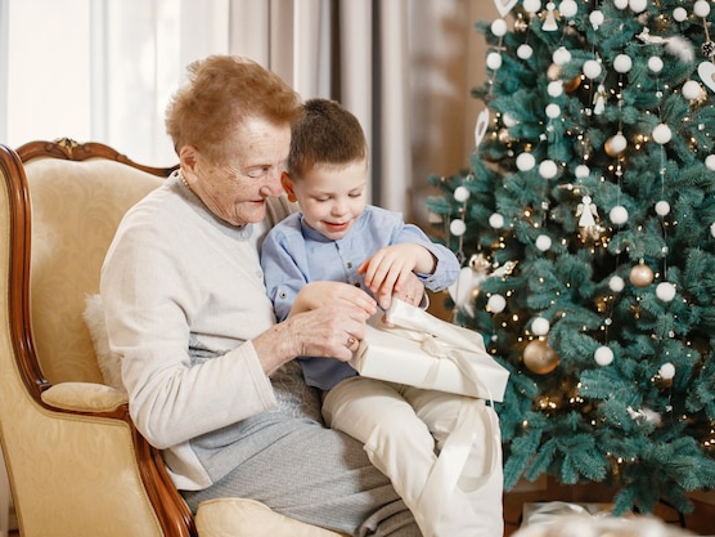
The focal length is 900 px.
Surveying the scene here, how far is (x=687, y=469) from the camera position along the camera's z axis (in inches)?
99.0

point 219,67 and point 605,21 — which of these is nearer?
point 219,67

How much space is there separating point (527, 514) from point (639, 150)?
1254mm

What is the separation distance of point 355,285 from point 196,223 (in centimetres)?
39

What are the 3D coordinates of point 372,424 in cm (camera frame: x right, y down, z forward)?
(3, 28, 162)

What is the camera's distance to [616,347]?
8.50 feet

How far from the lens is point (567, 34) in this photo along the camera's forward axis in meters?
2.73

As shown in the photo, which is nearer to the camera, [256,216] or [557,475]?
[256,216]

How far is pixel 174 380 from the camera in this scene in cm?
152

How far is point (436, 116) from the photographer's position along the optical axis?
347cm

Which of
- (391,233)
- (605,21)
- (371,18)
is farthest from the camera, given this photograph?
(371,18)

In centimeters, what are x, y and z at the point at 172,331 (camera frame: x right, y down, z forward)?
(-32, 11, 157)

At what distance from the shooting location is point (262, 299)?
1818 millimetres

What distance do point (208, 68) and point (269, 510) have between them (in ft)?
2.71

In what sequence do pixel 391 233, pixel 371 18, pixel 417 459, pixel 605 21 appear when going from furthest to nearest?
1. pixel 371 18
2. pixel 605 21
3. pixel 391 233
4. pixel 417 459

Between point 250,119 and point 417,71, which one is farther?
point 417,71

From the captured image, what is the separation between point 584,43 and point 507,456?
1319 mm

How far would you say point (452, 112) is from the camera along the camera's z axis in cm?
351

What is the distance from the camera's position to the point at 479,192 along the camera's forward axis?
2810mm

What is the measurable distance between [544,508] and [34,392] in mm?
1862

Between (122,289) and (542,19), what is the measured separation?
1.69 metres

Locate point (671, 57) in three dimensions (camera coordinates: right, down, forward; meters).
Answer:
(0.92, -0.62, 2.63)

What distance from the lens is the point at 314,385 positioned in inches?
73.8
